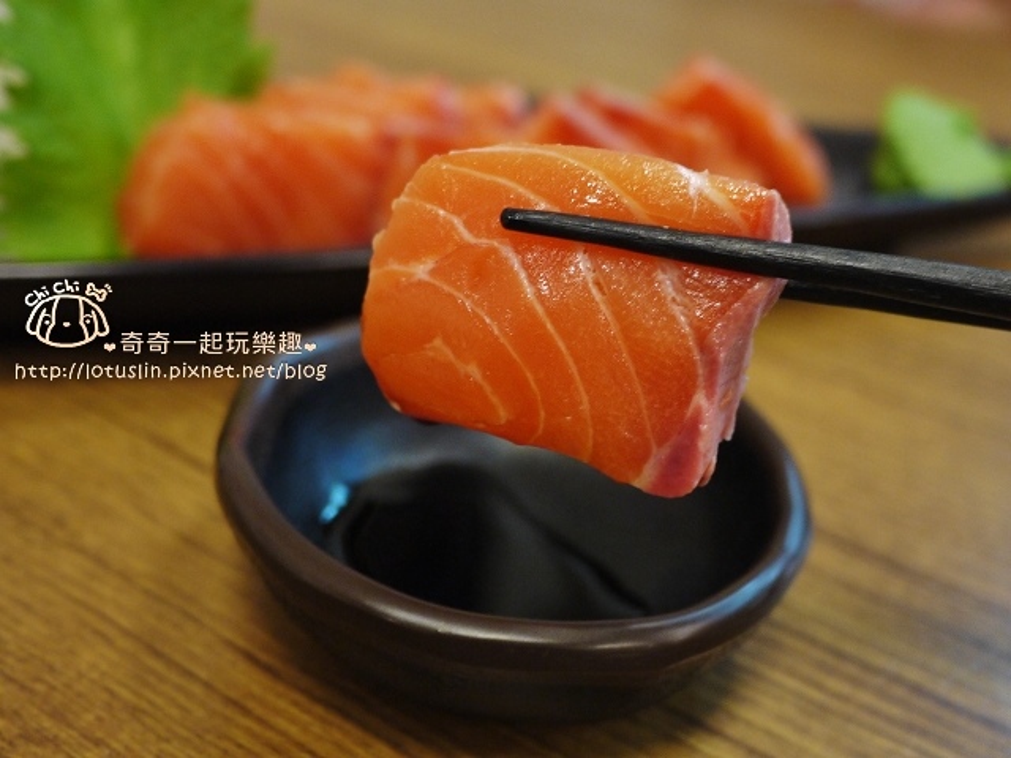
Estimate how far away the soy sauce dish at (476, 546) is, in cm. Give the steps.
Opposite edges: (215, 451), (802, 564)
Physical size: about 10.9 cm
Size in pixels = sqrt((802 - 215)^2 + (564 - 451)^2) = 598 px
Focal length: about 820 px
Depth = focal length * physical size / size in pixels = 820 * 10.9 / 598 = 14.9 cm
